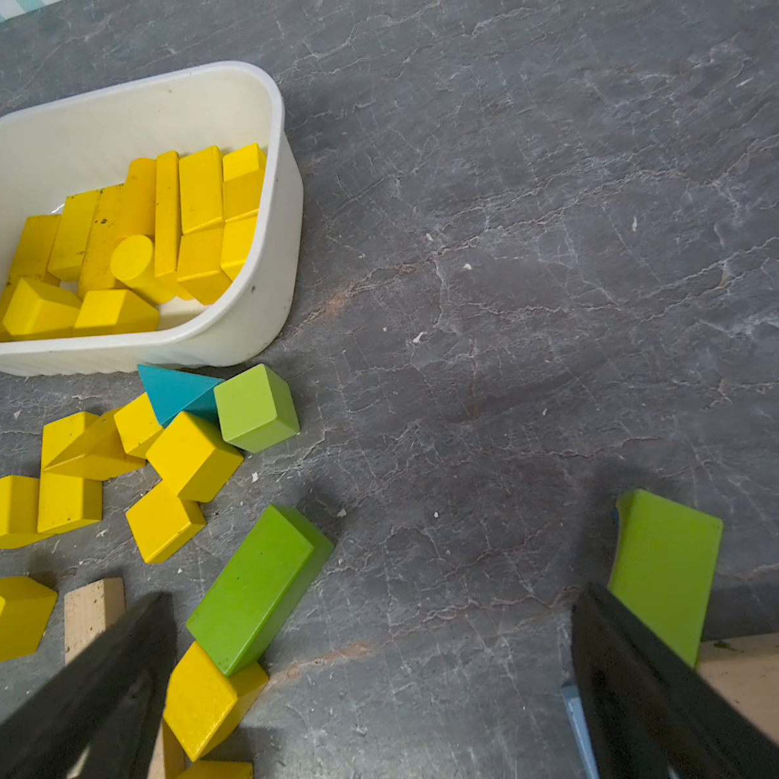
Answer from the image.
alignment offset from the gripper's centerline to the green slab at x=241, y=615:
left: 5.6 cm, down: 8.4 cm
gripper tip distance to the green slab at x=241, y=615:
11.9 cm
